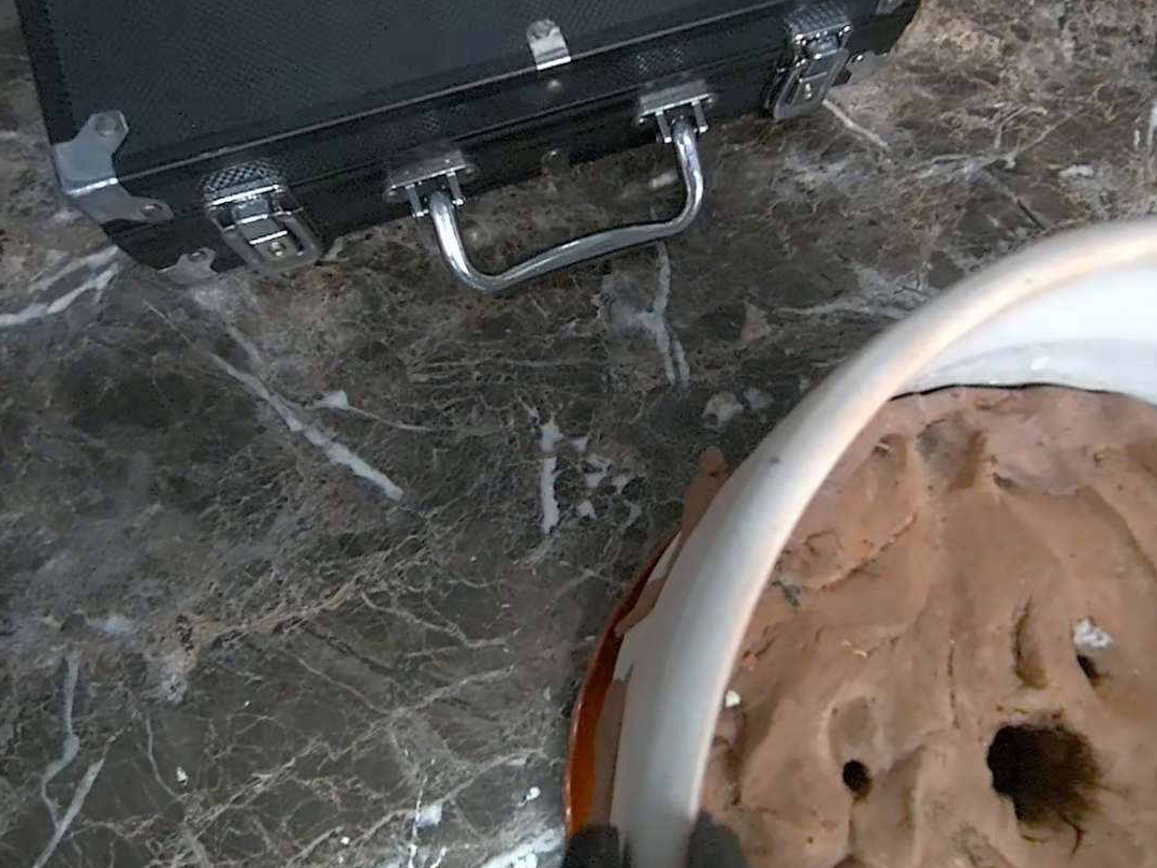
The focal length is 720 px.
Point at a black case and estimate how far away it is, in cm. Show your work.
Pixel: (340, 24)
Edge pixels: (29, 47), (891, 47)
Size in the image = 891 − 29 = 862 px
True size ≈ 29.2 cm
Depth = focal length × true size ÷ size in the image = 720 × 29.2 ÷ 862 = 24.4 cm
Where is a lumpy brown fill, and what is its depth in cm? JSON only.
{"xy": [948, 740], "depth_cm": 13.4}
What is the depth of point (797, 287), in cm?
29.0
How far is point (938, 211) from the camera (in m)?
0.303
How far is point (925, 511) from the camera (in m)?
0.141
